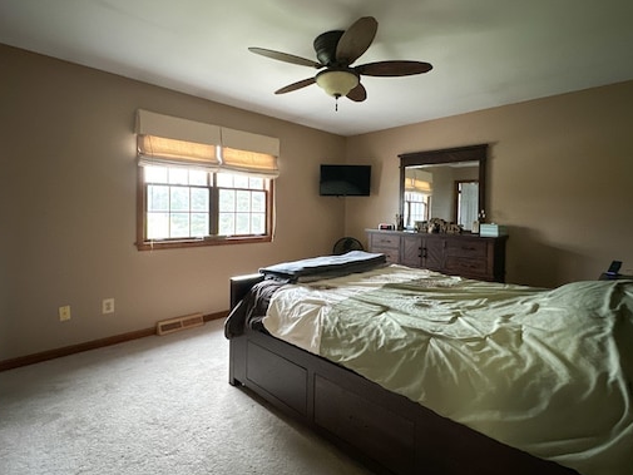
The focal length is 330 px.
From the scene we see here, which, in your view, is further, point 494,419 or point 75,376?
point 75,376

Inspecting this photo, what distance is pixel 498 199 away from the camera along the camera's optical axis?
3863mm

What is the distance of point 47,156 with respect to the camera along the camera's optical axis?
261 centimetres

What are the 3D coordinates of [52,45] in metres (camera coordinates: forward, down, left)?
(2.38, -1.48, 2.04)

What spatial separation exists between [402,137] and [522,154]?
1520mm

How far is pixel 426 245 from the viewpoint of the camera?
4050 mm

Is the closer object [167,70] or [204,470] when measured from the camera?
[204,470]

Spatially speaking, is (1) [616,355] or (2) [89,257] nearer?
(1) [616,355]

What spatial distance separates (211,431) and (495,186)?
3741 mm

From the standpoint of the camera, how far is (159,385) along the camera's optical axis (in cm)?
239

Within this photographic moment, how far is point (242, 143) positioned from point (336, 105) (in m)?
1.20

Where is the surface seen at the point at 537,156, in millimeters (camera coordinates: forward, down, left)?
(3546, -893, -2374)

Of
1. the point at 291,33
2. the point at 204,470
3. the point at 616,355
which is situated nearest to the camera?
the point at 616,355

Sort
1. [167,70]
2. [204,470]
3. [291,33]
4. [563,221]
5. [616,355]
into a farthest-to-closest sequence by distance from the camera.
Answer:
[563,221] → [167,70] → [291,33] → [204,470] → [616,355]

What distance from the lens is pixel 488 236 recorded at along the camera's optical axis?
3.68 metres

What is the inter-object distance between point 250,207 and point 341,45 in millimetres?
2613

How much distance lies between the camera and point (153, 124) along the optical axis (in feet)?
10.2

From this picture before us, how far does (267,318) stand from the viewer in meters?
2.07

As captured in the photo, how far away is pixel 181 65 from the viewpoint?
2.73 meters

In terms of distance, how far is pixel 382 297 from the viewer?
6.79 ft

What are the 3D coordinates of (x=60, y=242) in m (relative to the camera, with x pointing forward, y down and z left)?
(2.74, 0.03, 2.18)

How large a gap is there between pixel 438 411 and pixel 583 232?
304cm

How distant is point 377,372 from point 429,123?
3751 millimetres
